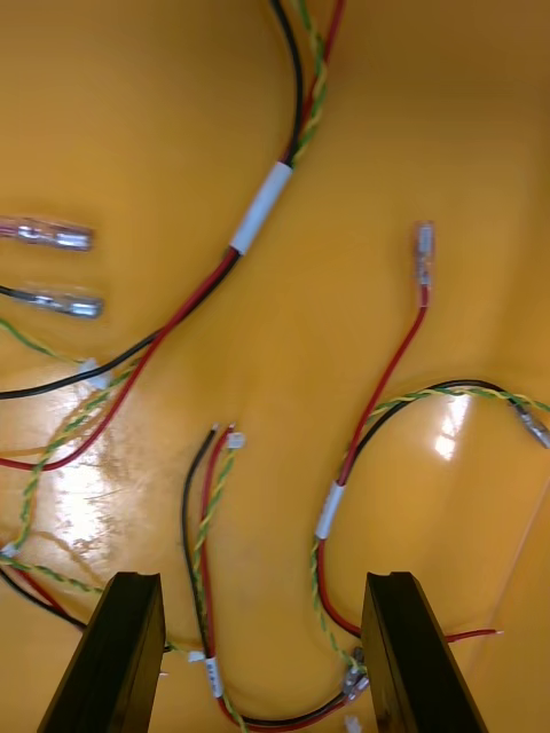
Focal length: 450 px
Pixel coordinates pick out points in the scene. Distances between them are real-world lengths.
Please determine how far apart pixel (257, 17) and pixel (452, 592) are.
20.4 cm
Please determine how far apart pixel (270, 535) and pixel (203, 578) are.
2.9 cm
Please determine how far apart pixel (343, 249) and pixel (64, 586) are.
14.5 cm
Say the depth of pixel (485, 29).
10.8 cm
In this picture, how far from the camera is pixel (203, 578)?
16.0 cm
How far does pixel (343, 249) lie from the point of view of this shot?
12.4 cm
